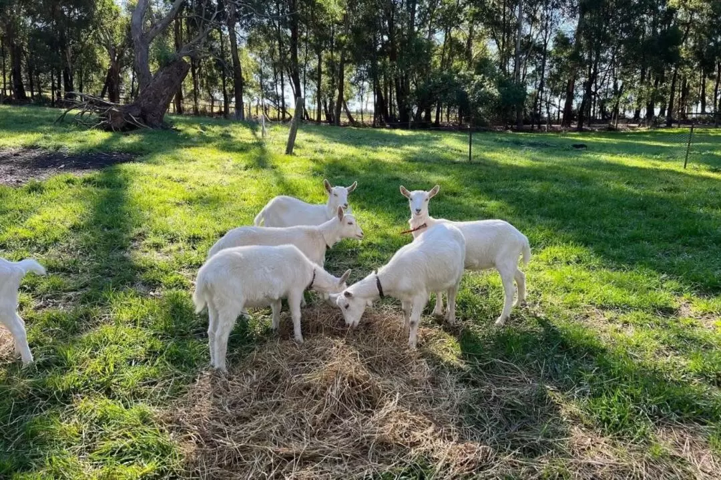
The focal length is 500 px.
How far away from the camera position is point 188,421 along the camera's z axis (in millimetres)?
3273

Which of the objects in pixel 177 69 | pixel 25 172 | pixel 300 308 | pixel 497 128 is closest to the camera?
pixel 300 308

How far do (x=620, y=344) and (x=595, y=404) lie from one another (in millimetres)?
1009

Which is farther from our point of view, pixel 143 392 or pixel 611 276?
pixel 611 276

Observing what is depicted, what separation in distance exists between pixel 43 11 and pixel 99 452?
3897 centimetres

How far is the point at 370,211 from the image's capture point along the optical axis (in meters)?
8.34

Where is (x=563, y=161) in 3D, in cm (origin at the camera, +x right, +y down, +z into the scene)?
(595, -231, 1463)

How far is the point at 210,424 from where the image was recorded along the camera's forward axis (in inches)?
127

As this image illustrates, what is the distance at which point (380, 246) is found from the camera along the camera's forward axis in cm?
661

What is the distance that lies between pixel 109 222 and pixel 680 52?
41.6 m

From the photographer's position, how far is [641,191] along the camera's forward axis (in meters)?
9.76

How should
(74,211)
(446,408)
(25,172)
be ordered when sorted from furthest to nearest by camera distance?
(25,172), (74,211), (446,408)

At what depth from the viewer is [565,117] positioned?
132 feet

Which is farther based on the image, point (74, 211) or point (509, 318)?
point (74, 211)

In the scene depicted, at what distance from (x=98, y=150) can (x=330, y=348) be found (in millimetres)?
10740

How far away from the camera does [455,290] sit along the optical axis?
4703 mm

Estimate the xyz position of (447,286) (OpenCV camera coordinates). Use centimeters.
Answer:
(78, 41, 449)

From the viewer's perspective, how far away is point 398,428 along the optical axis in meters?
3.20

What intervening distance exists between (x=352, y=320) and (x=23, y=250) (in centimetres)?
438

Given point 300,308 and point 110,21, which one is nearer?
point 300,308

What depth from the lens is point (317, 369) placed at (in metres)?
3.71

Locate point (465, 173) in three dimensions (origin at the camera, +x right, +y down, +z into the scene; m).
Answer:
(2.41, -1.52, 11.42)

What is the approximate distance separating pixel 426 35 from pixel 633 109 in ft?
62.9
